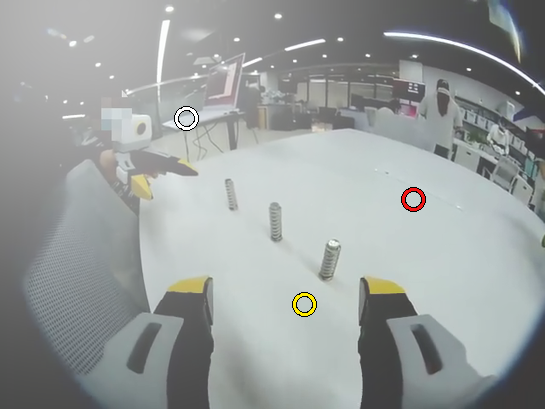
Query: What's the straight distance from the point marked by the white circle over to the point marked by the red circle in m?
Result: 0.874m
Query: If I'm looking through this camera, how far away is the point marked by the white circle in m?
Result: 0.667m
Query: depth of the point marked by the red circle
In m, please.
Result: 0.326m
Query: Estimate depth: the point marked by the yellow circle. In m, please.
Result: 0.164m
